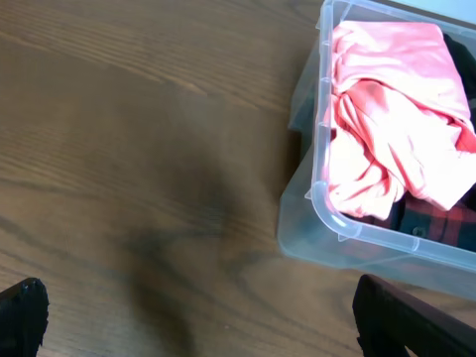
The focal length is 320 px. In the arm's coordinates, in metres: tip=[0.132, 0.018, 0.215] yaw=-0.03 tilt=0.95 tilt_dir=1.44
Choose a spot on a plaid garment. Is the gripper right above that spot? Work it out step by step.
Plaid garment: at (452, 227)
Going straight down, the gripper lands at: (156, 330)
Offset right in the image: about 0.223 m
Offset up in the image: about 0.071 m
Image right, in the arm's axes = (cos(yaw), sin(yaw)) = (cos(-0.03), sin(-0.03)) = (1.000, -0.030)
Image up, in the arm's axes = (-sin(yaw), cos(yaw)) = (0.030, 1.000)
Move = offset right * image right + offset up * image up = 0.223 * (1.000, -0.030) + 0.071 * (0.030, 1.000) = (0.225, 0.064) m
New position = tip + move = (0.132, 0.018) + (0.225, 0.064) = (0.357, 0.082) m
Length of the move = sqrt(0.225^2 + 0.064^2) = 0.234 m
Lined up (within 0.02 m)? 0.234 >= 0.02, so no
